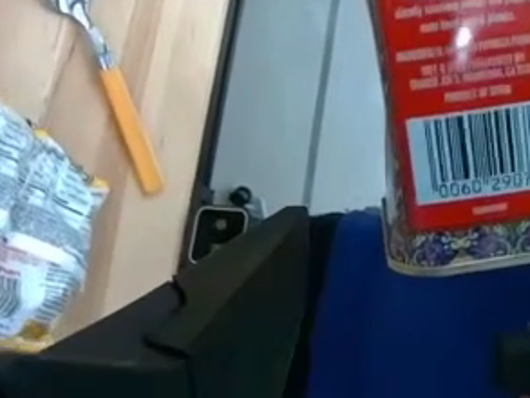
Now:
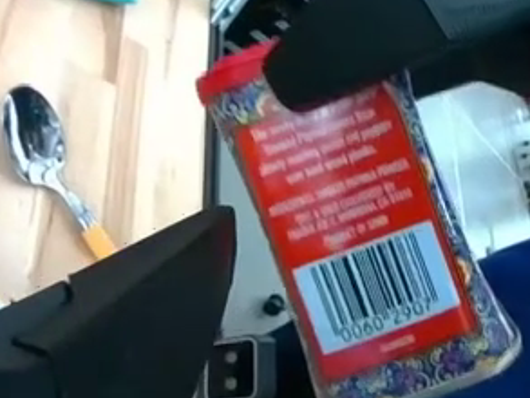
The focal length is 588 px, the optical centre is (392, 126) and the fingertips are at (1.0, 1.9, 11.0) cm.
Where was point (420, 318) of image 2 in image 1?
[517, 190]
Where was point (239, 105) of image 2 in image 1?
out of view
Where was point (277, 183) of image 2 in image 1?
[410, 29]
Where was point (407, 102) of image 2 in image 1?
out of view
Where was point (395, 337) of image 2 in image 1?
[489, 202]
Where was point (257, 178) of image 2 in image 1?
[389, 19]
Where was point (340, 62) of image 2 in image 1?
out of view
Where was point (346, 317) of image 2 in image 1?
[447, 175]
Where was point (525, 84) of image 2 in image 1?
out of view
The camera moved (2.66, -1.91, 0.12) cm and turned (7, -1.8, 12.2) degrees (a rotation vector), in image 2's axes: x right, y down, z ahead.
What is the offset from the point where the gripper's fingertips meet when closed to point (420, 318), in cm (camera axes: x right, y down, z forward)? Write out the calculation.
Same point in image 1: (517, 190)
Lens distortion: small
Corrected for the turn = (517, 190) rotated by (-7, 1.8, -12.2) degrees = (558, 233)
Shift in x = 558 - 420 = 138 px
Pixels from centre = 558 - 392 = 166 px
Depth = (focal length · move right - pixels from centre · move ahead) / shift = (588 · 2.66 - 166 · 0.12) / 138 = (1564.08 - 19.92) / 138 = 1544.16 / 138 = 11.2 cm
Right of the camera = (x - centre x) · depth / focal length = (420 - 392) · 11.2 / 588 = 0.5 cm
Down from the camera = (y - centre y) · depth / focal length = (318 - 126) · 11.2 / 588 = 3.7 cm
Offset = (right, down, depth) - fingertips = (0.5, 3.7, 11.2) - (1.0, 1.9, 11.0) = (-0.5, 1.8, 0.2) cm
Is that point where the fingertips would close? maybe
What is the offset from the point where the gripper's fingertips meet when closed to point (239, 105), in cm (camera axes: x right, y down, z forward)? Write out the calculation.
Same point in image 1: out of view, so can't triangulate
Estimated depth ≈ 12.0 cm
Right of the camera = (x - centre x) · depth / focal length = (239 - 392) · 12.0 / 588 = -3.1 cm
Down from the camera = (y - centre y) · depth / focal length = (105 - 126) · 12.0 / 588 = -0.4 cm
Offset = (right, down, depth) - fingertips = (-3.1, -0.4, 12.0) - (1.0, 1.9, 11.0) = (-4.1, -2.3, 1.0) cm
Is that point where the fingertips would close? no
